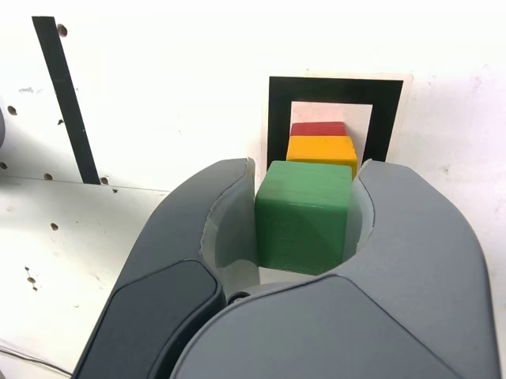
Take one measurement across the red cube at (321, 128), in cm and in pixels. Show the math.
Real span ≈ 4.1 cm
Edges: (291, 129), (345, 128)
Apparent span = √((345 - 291)² + (129 - 128)²) = 54 px
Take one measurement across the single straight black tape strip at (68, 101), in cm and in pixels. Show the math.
Real span ≈ 14.8 cm
Edges: (43, 17), (94, 183)
Apparent span = √((94 - 43)² + (183 - 17)²) = 174 px
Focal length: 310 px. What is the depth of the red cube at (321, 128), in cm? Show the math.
Distance = focal length × real span / apparent span = 310 × 4.1 / 54 = 23.5 cm
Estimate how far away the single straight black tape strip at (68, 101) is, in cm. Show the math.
Distance = focal length × real span / apparent span = 310 × 14.8 / 174 = 26.4 cm
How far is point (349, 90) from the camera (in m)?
0.23
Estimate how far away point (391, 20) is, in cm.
20.5
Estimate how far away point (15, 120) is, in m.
0.29
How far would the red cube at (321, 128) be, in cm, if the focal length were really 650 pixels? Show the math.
Distance = focal length × real span / apparent span = 650 × 4.1 / 54 = 49.4 cm
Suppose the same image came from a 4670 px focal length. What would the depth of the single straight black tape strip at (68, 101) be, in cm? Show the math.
Distance = focal length × real span / apparent span = 4670 × 14.8 / 174 = 397.2 cm
